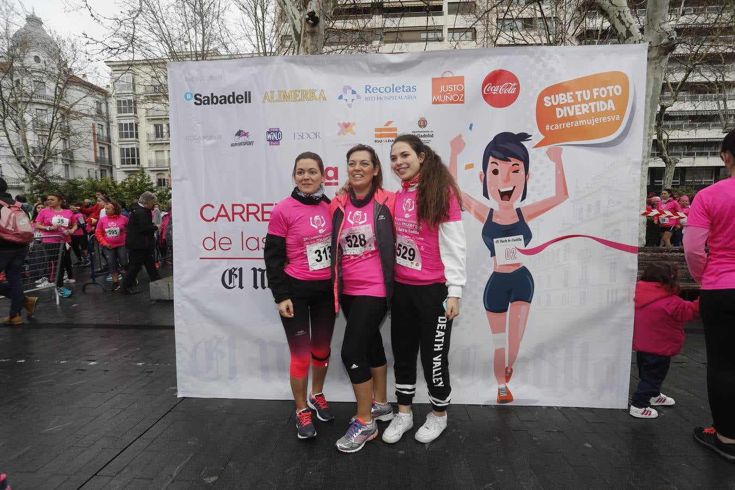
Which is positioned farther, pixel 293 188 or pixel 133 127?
pixel 133 127

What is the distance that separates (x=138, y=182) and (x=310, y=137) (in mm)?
30403

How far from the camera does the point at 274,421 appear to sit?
10.9 ft

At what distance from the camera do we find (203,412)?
11.4 ft

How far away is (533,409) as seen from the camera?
351 cm

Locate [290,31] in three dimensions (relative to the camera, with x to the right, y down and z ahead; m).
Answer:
(-1.58, -4.38, 8.87)

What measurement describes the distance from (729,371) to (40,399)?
17.2 feet

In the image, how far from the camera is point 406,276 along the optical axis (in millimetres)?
2934

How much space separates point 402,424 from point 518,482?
32.7 inches

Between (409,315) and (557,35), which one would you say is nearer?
(409,315)

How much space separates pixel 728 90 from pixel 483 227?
36733 mm

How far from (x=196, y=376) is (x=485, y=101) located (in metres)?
3.37

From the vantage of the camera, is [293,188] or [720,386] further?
[293,188]

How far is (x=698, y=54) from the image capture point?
15070 mm

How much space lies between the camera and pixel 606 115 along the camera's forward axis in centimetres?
336

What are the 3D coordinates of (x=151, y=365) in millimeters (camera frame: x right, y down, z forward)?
(-2304, 1284, 4590)

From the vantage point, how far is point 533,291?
3531 mm

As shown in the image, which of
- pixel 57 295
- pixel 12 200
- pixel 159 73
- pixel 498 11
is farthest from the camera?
pixel 159 73

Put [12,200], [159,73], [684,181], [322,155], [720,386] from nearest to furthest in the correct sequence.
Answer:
1. [720,386]
2. [322,155]
3. [12,200]
4. [159,73]
5. [684,181]

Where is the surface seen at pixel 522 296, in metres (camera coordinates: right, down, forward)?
(1.27, 0.43, 3.53)

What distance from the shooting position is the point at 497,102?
3449 millimetres

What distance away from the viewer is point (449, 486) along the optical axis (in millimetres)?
2480

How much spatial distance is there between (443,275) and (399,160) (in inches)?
32.3
